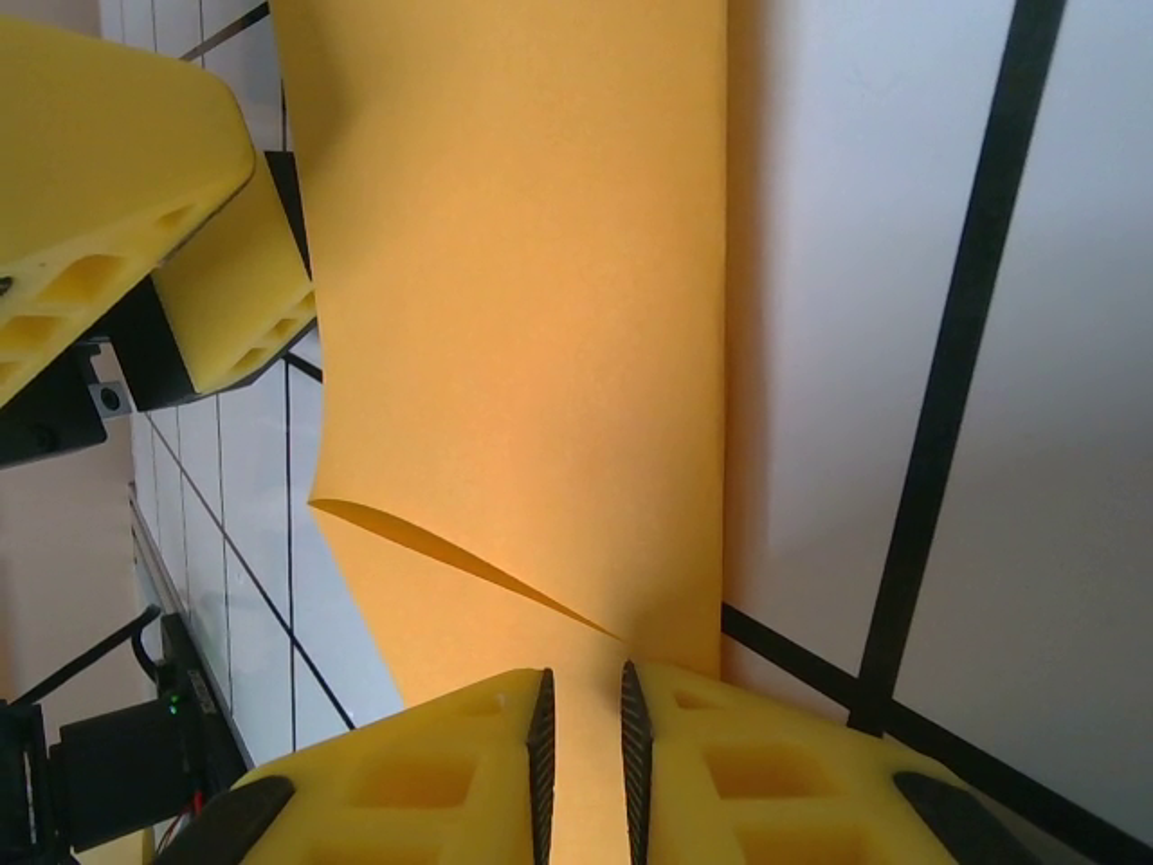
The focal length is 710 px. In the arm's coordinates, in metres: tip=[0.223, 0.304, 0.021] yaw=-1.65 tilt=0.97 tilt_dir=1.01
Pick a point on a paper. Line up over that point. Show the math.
Paper: pixel (525, 325)
Going straight down, the gripper lands at: (631, 688)
Offset right in the picture ~ -0.013 m
Offset up in the picture ~ 0.050 m
Picture right, in the arm's axes = (cos(yaw), sin(yaw)) = (cos(-1.65), sin(-1.65)) = (-0.079, -0.997)
Picture up, in the arm's axes = (-sin(yaw), cos(yaw)) = (0.997, -0.079)
Move = offset right * picture right + offset up * picture up = -0.013 * (-0.079, -0.997) + 0.050 * (0.997, -0.079) = (0.051, 0.009) m
New position = tip + move = (0.223, 0.304) + (0.051, 0.009) = (0.274, 0.313) m
Distance to move = sqrt(0.051**2 + 0.009**2) = 0.052 m
Lined up before the move (within 0.02 m)? 0.052 >= 0.02, so no
